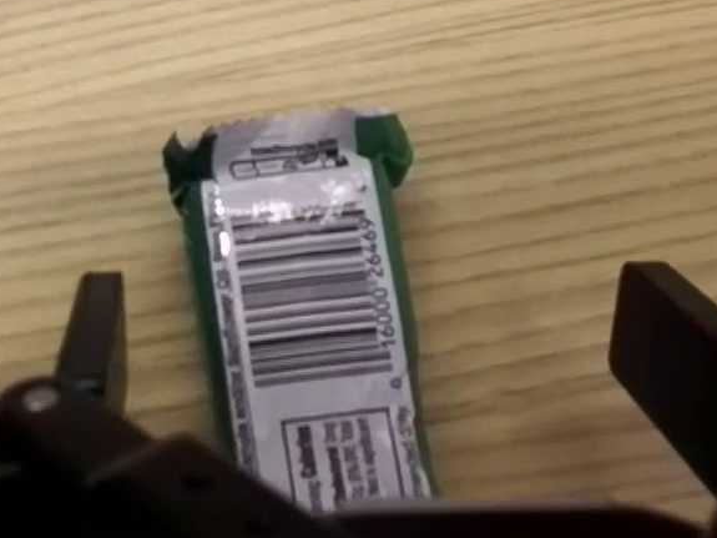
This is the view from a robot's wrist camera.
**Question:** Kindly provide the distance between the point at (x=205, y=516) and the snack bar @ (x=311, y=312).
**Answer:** 8.3 cm

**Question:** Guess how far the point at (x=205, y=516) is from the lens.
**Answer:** 8.5 cm

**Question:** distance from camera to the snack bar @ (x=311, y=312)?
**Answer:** 16.6 cm

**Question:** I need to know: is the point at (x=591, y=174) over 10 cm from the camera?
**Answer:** Yep

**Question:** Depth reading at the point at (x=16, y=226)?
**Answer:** 18.4 cm

